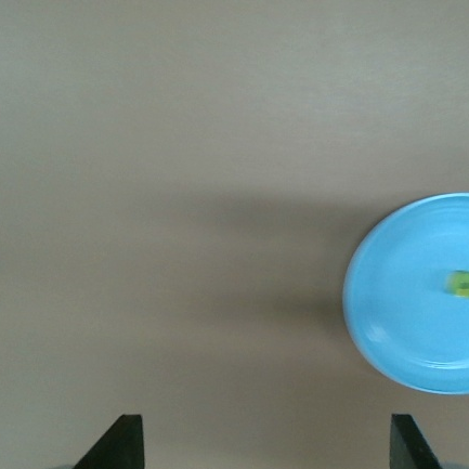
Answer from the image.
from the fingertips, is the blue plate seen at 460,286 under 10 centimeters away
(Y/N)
N
